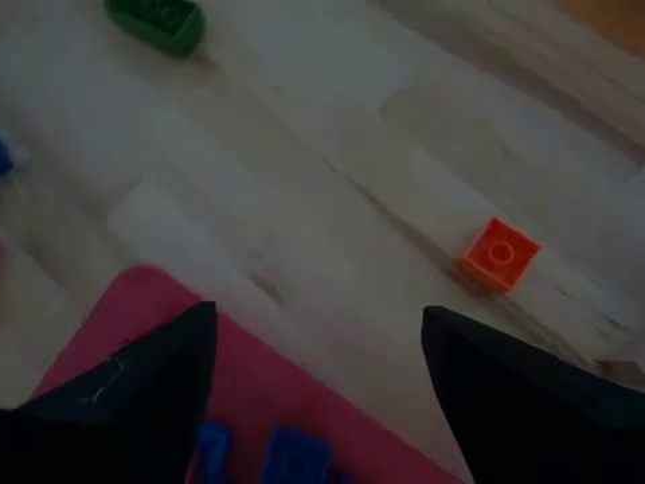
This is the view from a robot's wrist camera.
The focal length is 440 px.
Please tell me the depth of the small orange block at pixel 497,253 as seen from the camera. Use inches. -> Approximately 10.2 in.
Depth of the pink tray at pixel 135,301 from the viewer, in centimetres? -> Around 20.5 cm.
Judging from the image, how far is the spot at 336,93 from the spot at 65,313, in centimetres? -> Best guess: 23.4 cm.
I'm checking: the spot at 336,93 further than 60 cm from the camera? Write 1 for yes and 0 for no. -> 0
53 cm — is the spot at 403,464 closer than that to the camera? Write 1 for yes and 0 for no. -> 1
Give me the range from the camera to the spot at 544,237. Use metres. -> I'd estimate 0.281 m.
